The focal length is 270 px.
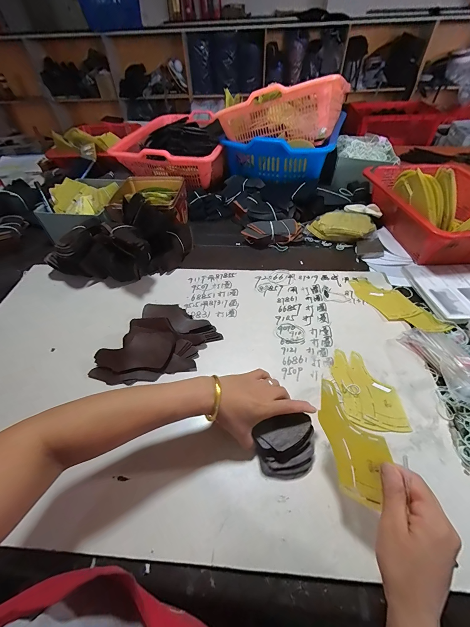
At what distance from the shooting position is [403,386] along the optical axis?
48.6 cm

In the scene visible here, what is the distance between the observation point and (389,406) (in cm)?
46.0

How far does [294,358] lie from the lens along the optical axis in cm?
53.5

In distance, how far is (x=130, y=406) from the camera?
1.115 ft

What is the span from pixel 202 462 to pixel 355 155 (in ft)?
3.425

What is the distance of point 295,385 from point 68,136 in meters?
1.188

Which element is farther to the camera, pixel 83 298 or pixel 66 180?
pixel 66 180

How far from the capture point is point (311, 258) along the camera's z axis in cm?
75.4

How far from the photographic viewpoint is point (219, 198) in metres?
0.931

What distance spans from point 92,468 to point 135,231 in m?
0.497

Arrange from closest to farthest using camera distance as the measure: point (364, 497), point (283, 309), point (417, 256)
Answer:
point (364, 497)
point (283, 309)
point (417, 256)

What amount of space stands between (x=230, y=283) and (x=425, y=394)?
45.9 centimetres

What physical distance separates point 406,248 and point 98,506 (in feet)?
2.912

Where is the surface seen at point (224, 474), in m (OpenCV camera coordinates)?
(-0.016, 0.240, 0.406)

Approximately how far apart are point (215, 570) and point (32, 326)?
60.6cm

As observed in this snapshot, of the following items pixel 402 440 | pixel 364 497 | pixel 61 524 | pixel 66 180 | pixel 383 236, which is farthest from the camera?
pixel 66 180

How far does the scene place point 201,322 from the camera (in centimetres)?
57.7

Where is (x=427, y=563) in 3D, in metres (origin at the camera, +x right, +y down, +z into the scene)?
(0.174, 0.225, 0.245)

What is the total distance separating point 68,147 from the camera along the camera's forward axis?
103.2 cm

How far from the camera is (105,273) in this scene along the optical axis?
27.81 inches

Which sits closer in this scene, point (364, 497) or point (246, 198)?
point (364, 497)

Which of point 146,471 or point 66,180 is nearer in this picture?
point 146,471

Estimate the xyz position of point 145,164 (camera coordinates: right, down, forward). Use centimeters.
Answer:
(-32.5, -54.3, 99.0)
